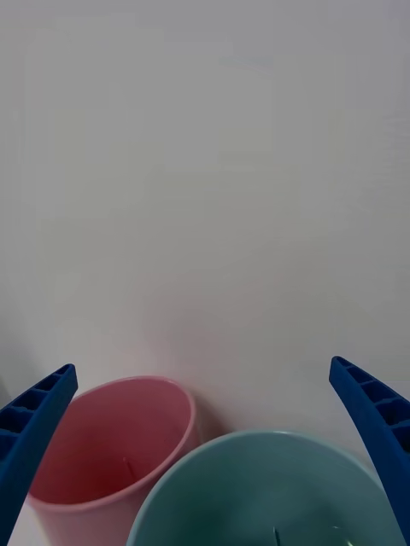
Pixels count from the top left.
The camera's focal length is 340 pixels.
### Is the blue bin at pixel (256,495) nearer to the point the photo was taken from than the pink bin at pixel (112,444)? (yes/no)
Yes

### Compute the depth of pixel (319,331) in camera coordinates. [centimeters]
The camera sees pixel (319,331) at a depth of 23.9 centimetres.

### How far does the camera sit from pixel (257,508) (centimeters)?
From the look of it, pixel (257,508) is 27.6 centimetres from the camera.

